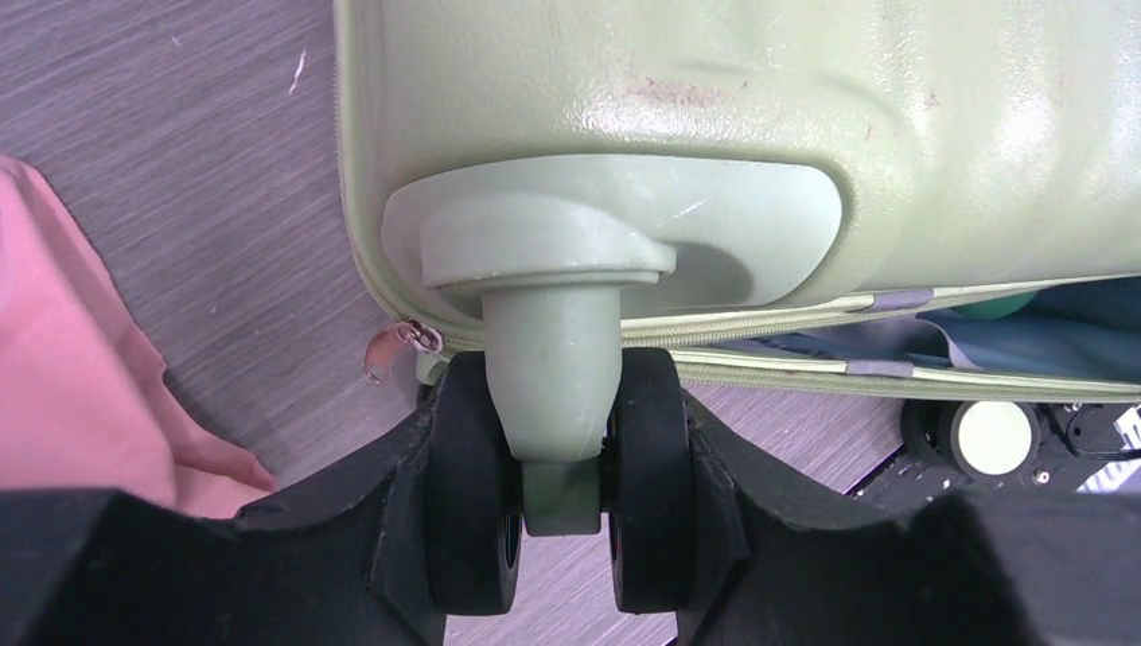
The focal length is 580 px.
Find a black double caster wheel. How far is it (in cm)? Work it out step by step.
Location: (472, 530)
Endpoints: (473, 353), (473, 614)
Apparent span = 614 − 353 = 261 px
Real span ≈ 4.8 cm
Depth = focal length × real span ÷ apparent span = 580 × 4.8 ÷ 261 = 10.7 cm
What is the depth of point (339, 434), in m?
0.297
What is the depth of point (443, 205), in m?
0.096
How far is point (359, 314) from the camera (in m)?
0.300
